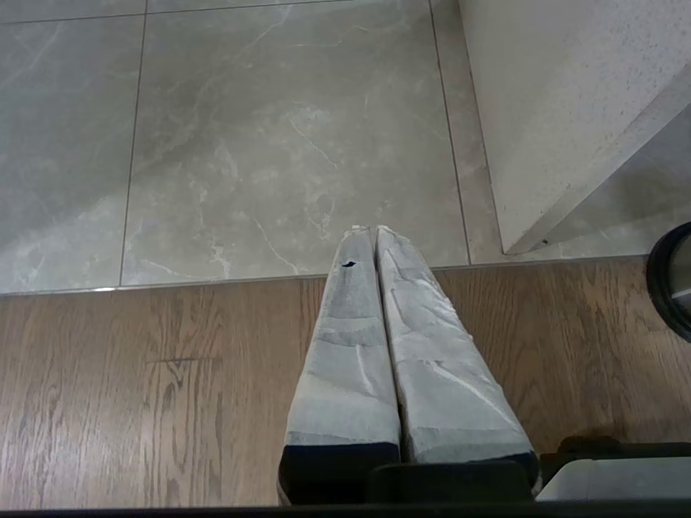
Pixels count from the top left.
Operator: What's the range from the camera to the spot at pixel (266,180)? Roughly is fine.
Robot: about 875 millimetres
Operator: Can you tell how far the spot at pixel (91,78) is from the camera? Roughly is fine.
Robot: about 951 millimetres
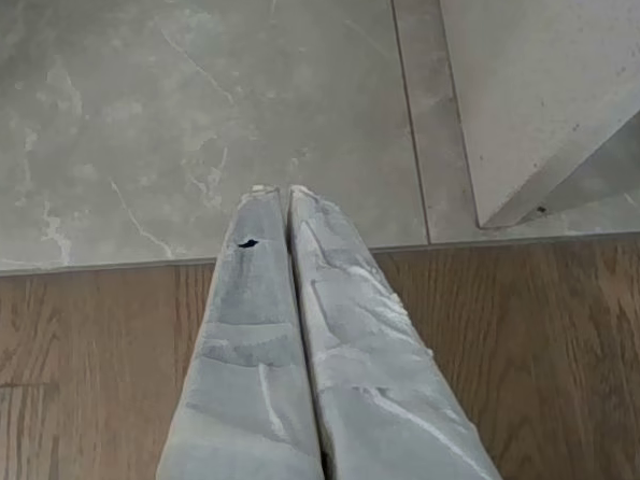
Operator: What's the range from the camera to the spot at pixel (602,11)? Roughly is fine.
Robot: about 557 millimetres
Operator: Can you tell how far the spot at pixel (529,106) is from the camera? Roughly is fine.
Robot: about 691 millimetres
